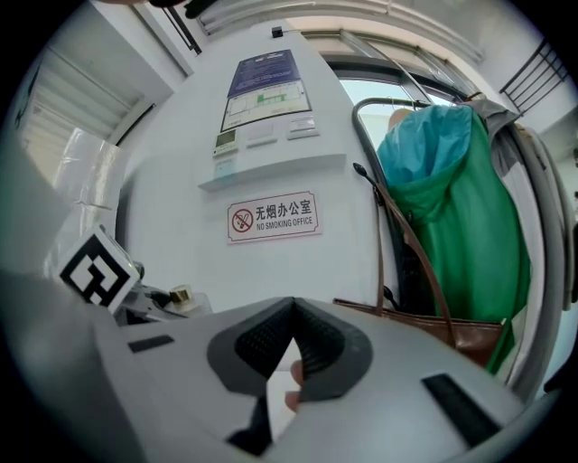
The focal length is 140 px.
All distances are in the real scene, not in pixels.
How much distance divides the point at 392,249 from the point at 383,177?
0.530 feet

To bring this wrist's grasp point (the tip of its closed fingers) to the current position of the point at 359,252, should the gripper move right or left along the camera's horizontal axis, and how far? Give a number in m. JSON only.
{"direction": "right", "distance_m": 0.159}

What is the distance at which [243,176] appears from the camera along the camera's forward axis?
0.346 meters

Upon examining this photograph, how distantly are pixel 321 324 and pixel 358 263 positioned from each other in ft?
0.851

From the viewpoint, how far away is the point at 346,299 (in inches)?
11.39

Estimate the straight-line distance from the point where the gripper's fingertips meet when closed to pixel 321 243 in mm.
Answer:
228

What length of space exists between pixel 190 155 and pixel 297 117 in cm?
41.5

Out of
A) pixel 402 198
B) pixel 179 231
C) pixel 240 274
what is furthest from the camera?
pixel 179 231

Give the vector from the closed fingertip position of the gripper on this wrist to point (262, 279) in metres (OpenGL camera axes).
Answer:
(-0.072, -0.072, -0.224)

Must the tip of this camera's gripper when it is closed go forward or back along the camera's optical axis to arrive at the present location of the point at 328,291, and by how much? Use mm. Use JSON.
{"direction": "forward", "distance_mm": 196}

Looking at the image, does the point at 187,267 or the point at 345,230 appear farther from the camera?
the point at 187,267

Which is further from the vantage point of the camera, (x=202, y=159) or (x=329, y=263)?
(x=202, y=159)

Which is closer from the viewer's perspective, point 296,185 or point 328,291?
point 328,291

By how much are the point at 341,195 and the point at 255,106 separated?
0.412m

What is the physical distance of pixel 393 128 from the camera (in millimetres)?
285

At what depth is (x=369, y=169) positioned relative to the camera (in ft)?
0.951

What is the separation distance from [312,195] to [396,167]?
0.226 meters

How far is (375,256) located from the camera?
0.276 meters

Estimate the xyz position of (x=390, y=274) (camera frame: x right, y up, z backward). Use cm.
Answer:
(21.2, -9.5, -25.4)

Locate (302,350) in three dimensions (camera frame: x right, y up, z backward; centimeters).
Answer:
(0.8, -9.6, -8.8)

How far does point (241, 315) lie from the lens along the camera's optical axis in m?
0.072

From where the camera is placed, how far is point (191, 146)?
0.412 metres

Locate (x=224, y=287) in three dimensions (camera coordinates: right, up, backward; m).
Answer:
(-0.194, -0.159, -0.344)

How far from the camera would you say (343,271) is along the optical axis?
0.302 metres

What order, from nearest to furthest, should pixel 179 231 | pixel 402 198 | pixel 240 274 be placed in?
pixel 402 198 < pixel 240 274 < pixel 179 231

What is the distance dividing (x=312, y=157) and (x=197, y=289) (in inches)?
19.94

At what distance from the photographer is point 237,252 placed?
34.9cm
